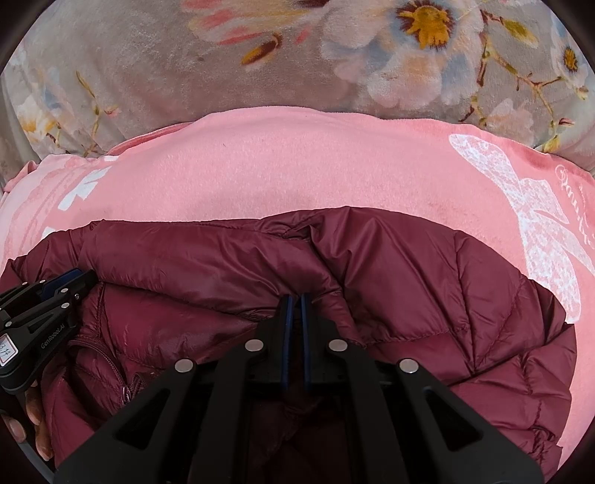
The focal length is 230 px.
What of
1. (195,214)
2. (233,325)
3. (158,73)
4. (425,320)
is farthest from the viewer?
(158,73)

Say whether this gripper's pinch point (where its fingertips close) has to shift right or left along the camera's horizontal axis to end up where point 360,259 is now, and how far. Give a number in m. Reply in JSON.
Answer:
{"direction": "right", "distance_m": 0.030}

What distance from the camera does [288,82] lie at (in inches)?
9.06

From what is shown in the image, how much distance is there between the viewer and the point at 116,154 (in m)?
0.294

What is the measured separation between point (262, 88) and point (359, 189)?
0.193 m

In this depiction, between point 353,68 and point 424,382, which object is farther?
point 353,68

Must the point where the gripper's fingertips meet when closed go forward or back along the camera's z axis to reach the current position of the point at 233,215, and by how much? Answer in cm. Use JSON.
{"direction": "forward", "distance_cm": 2.8}

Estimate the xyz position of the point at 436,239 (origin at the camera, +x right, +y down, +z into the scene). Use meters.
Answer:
(0.075, -0.001, 0.108)

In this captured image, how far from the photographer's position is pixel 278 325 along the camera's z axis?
9.0 cm

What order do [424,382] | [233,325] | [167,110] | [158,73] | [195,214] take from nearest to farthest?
1. [424,382]
2. [233,325]
3. [195,214]
4. [158,73]
5. [167,110]

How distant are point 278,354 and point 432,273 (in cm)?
8.0

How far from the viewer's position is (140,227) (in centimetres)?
13.9

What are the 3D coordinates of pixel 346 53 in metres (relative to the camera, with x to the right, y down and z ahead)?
(0.055, -0.212, 0.188)

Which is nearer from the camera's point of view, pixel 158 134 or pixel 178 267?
pixel 178 267

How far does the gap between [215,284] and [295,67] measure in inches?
9.73

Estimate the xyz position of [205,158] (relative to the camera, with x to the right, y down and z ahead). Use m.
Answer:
(-0.087, -0.080, 0.195)

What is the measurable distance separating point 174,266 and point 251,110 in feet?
0.744

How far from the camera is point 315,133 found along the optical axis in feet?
0.676

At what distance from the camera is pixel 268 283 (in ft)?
0.383

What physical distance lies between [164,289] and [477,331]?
16.9 centimetres

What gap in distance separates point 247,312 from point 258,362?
0.149ft

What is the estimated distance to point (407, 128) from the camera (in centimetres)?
24.0

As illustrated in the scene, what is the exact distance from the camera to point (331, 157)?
18.1cm

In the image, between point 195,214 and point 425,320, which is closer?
point 425,320

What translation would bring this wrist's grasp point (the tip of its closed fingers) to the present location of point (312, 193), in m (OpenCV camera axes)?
(0.010, -0.071, 0.030)

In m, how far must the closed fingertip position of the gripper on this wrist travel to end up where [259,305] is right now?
0.026

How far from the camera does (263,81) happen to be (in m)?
0.227
